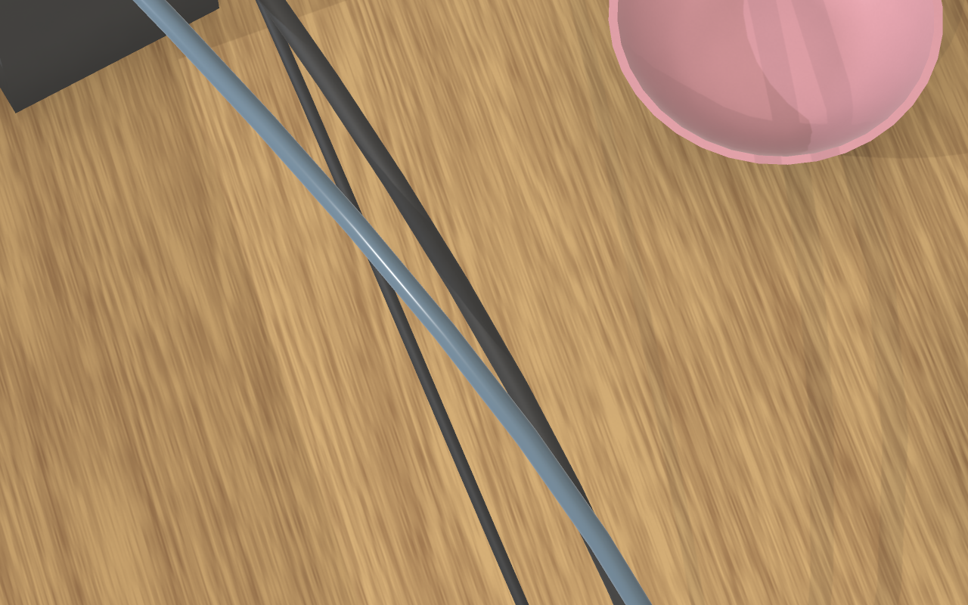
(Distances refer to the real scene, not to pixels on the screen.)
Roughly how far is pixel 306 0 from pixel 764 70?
16.1 cm

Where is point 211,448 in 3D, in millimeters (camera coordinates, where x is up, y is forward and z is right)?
(-48, 1210, -90)

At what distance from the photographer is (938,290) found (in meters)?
1.23

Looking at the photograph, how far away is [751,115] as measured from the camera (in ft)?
4.11

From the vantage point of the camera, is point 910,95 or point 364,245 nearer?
point 364,245

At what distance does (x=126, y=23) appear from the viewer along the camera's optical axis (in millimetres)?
1246

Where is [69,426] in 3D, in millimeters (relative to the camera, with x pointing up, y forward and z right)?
(-41, 1213, -137)

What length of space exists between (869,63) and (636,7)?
82mm

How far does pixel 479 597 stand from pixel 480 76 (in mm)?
189

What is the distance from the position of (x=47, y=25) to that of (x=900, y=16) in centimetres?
28.9

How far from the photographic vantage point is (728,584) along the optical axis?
118.9cm

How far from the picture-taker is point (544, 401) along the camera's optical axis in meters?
1.22

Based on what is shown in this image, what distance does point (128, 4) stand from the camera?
1.24 metres

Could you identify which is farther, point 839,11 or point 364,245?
point 839,11

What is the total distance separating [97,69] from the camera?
1.26 meters

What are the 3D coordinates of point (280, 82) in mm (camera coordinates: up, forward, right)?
(76, 1263, -70)

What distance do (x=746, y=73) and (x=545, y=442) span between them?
342mm

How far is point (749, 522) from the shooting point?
1.20 m

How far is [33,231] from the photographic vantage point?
4.074 ft

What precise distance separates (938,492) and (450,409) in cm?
16.2
